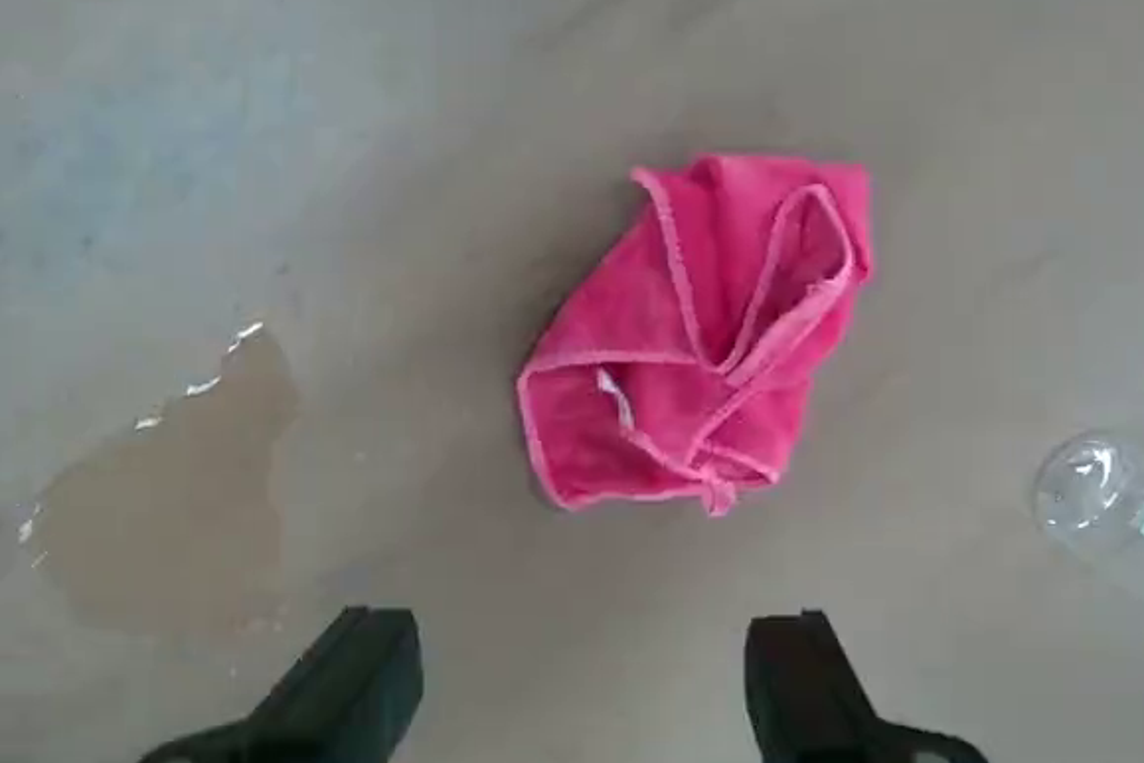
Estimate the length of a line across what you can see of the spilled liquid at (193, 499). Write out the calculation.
Real size: about 10.3 cm
Opposite edges: (136, 426), (280, 612)
Size in the image = sqrt((280 - 136)^2 + (612 - 426)^2) = 235 px
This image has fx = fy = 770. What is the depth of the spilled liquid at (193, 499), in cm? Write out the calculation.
Depth = focal length * real size / size in the image = 770 * 10.3 / 235 = 33.7 cm
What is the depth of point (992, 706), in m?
0.495
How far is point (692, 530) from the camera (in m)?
0.389
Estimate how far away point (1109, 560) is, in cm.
48.0
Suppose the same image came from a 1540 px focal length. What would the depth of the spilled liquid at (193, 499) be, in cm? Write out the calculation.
Depth = focal length * real size / size in the image = 1540 * 10.3 / 235 = 67.5 cm
